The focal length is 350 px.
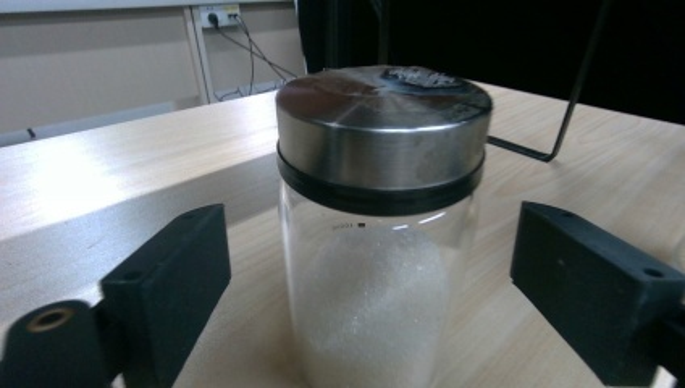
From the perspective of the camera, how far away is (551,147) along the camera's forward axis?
40.2 centimetres

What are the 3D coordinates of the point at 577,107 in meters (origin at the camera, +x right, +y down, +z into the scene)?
(0.364, -0.135, 0.539)

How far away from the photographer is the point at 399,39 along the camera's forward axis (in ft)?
3.640

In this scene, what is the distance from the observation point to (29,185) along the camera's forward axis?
13.29 inches

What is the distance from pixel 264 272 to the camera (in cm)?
23.2

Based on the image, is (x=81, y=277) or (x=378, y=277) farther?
(x=81, y=277)

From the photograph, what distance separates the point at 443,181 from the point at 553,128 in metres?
0.441

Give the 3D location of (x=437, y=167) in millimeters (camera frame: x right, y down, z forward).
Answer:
(25, -7, 92)

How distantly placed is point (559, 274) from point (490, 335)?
121 mm

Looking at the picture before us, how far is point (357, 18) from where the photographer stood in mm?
1462

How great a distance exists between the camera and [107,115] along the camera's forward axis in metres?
1.347

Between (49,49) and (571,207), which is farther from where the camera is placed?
(49,49)

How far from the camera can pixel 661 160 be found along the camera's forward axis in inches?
14.75

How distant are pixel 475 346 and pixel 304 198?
138mm

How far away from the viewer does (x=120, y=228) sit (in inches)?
10.83

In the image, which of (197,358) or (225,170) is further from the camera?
(225,170)
